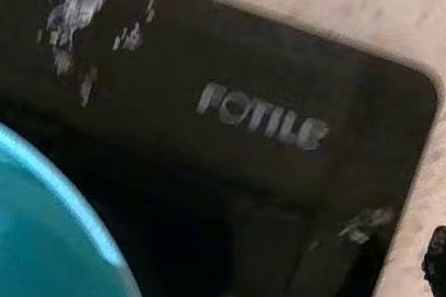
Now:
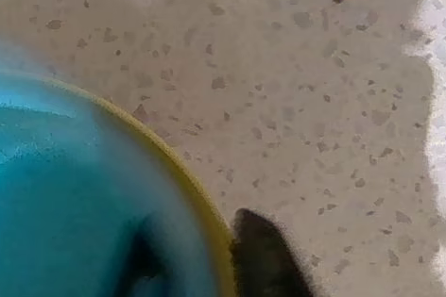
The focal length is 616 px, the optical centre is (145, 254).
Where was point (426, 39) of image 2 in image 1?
out of view
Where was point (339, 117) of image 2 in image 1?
out of view
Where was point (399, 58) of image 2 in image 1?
out of view
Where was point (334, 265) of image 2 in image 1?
out of view
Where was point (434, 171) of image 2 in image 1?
out of view
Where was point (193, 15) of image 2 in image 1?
out of view
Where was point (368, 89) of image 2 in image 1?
out of view
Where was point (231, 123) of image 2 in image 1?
out of view
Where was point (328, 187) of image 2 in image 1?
out of view
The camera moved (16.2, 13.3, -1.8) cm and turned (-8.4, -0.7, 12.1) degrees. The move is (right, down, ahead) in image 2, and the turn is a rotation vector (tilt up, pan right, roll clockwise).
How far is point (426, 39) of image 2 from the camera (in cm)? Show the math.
Match in image 1: out of view, so can't triangulate
Depth ~ 18.5 cm
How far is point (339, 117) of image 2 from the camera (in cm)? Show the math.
Match in image 1: out of view, so can't triangulate
Depth ~ 18.9 cm
